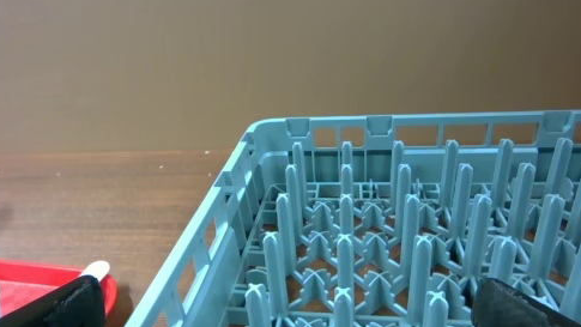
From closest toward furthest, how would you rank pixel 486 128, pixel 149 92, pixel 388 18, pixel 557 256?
pixel 557 256 → pixel 486 128 → pixel 388 18 → pixel 149 92

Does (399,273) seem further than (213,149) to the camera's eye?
No

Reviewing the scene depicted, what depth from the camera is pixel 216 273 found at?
0.306 meters

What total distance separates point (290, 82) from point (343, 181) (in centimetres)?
21.3

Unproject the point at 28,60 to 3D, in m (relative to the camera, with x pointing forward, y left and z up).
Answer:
(0.626, 0.431, 0.169)

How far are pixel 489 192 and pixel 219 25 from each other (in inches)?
16.63

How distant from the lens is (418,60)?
554mm

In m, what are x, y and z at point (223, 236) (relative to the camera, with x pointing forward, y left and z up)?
(0.331, 0.057, -0.062)

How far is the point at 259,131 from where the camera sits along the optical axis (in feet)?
1.499

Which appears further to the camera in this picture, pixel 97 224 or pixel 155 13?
pixel 155 13

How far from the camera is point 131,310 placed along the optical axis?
13.64 inches

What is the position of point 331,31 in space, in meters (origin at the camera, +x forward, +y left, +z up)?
(0.550, -0.058, 0.188)

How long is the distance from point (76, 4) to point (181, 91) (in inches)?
7.91

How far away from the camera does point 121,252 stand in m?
0.424

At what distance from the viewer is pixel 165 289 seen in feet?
0.764

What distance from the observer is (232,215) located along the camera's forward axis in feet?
1.167

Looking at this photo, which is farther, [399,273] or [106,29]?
[106,29]

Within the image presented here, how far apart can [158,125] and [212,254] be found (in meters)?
0.402

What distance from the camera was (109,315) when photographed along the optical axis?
343 mm

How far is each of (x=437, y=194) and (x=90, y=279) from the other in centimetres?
42.5

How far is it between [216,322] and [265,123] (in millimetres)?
241

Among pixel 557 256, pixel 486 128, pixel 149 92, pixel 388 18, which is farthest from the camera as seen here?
pixel 149 92

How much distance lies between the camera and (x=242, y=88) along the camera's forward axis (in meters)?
0.604
